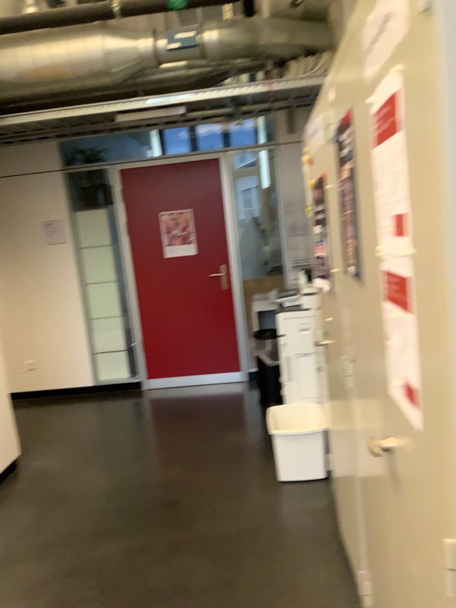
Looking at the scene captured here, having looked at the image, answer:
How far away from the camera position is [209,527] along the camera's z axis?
250 centimetres

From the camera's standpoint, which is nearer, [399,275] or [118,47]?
[399,275]

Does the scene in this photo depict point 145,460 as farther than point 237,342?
No

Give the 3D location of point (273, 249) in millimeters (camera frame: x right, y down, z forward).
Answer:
(438, -455, 4766)

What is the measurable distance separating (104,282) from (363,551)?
12.1 ft

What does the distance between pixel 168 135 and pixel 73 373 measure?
95.8 inches

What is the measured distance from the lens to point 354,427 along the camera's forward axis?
1763mm

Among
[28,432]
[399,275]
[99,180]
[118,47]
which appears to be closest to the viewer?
[399,275]

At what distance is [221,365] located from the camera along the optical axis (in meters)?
4.86

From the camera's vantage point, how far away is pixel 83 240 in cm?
485

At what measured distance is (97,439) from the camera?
377cm

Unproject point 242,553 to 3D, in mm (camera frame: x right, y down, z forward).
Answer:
(69, 1157, 2270)

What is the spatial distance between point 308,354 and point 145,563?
5.01ft

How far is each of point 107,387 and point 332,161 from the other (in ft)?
12.7

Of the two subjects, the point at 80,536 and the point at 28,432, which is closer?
the point at 80,536

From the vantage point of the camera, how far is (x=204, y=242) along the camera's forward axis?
4.68 meters

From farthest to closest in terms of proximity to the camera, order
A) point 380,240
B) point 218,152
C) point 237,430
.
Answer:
point 218,152 > point 237,430 > point 380,240

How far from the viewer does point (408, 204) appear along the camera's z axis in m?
0.78

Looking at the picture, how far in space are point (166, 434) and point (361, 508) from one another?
2.24m

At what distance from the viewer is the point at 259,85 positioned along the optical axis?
11.0ft

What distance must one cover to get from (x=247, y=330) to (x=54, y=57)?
2.76m

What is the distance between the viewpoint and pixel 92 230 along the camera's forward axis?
4855 mm

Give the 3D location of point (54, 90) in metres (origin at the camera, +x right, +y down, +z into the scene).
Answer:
(-1.18, -1.42, 3.45)
